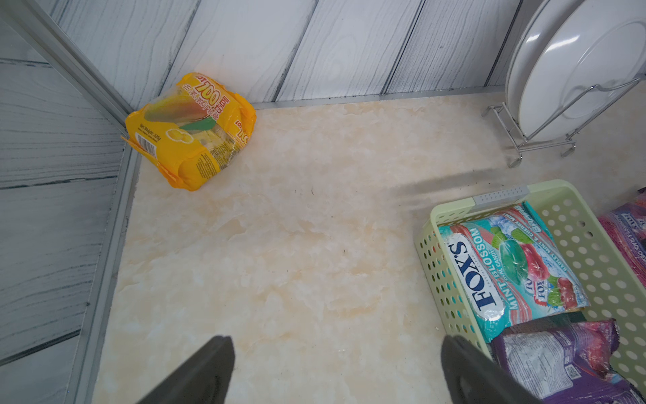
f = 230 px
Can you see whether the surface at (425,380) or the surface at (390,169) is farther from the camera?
The surface at (390,169)

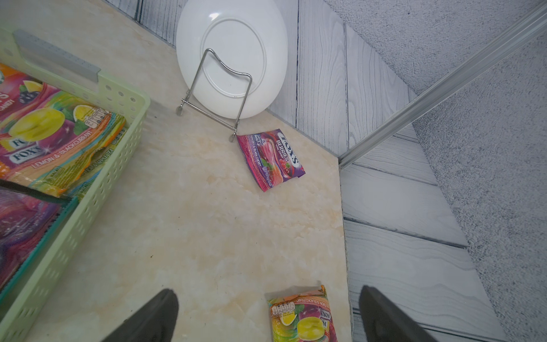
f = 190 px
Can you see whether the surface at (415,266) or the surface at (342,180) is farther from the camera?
The surface at (342,180)

